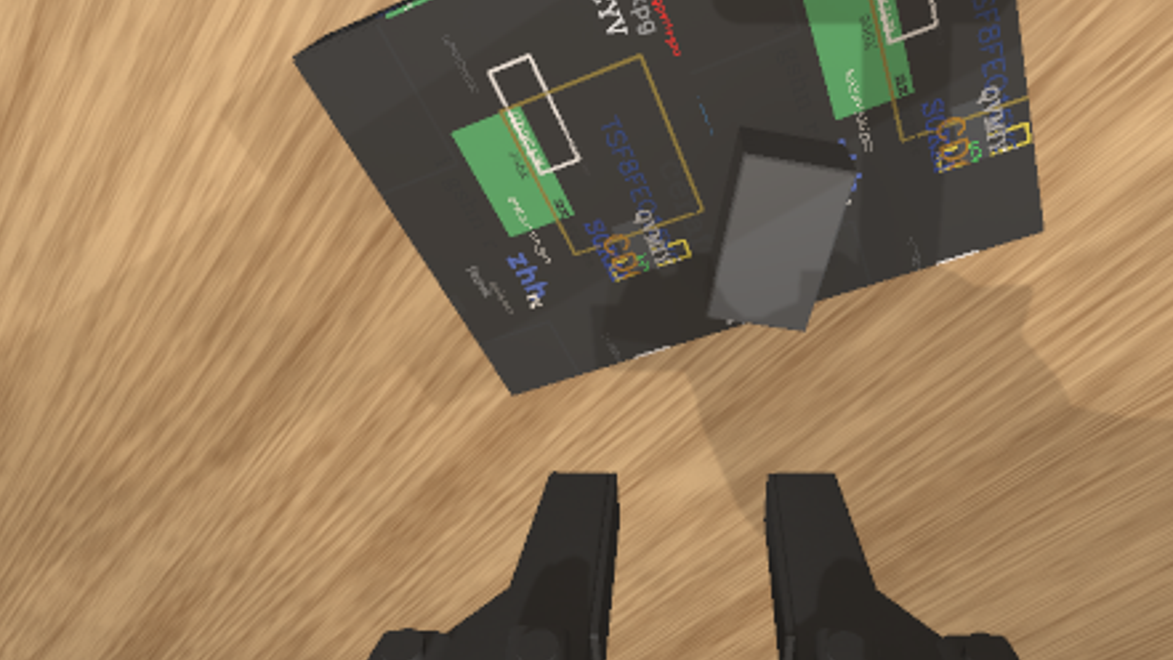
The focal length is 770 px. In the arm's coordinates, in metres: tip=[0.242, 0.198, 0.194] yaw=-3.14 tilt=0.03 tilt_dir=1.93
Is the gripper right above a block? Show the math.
Block: pixel (778, 227)
Going straight down, the gripper lands at: (687, 153)
Error right in the image ~ 0.026 m
Error up in the image ~ -0.013 m
Image right, in the arm's axes = (cos(yaw), sin(yaw)) = (cos(-3.14), sin(-3.14)) = (-1.000, -0.002)
Image up, in the arm's axes = (-sin(yaw), cos(yaw)) = (0.002, -1.000)
Move = error right * image right + error up * image up = 0.026 * (-1.000, -0.002) + (-0.013) * (0.002, -1.000) = (-0.026, 0.013) m
Target = tip + move = (0.242, 0.198) + (-0.026, 0.013) = (0.216, 0.211) m
Length of the move = sqrt((-0.026)**2 + 0.013**2) = 0.029 m
Lined up (within 0.02 m)? 0.029 >= 0.02, so no
